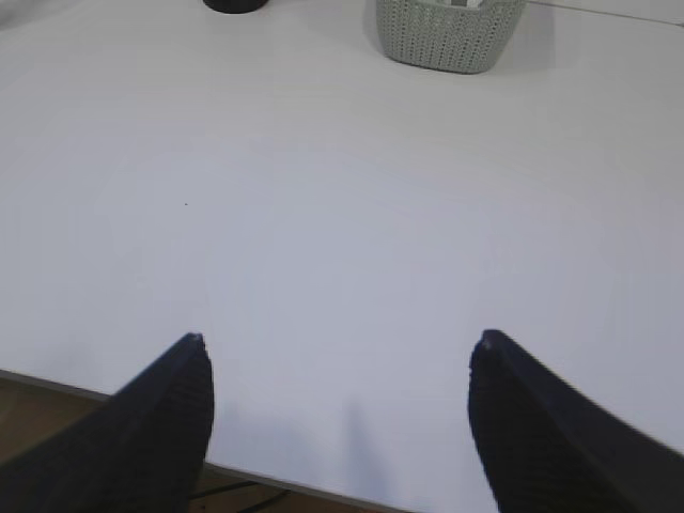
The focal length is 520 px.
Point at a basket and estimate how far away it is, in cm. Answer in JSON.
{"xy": [435, 34], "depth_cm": 50.9}
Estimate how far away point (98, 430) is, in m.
0.079
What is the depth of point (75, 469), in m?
0.068
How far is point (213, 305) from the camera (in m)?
0.369
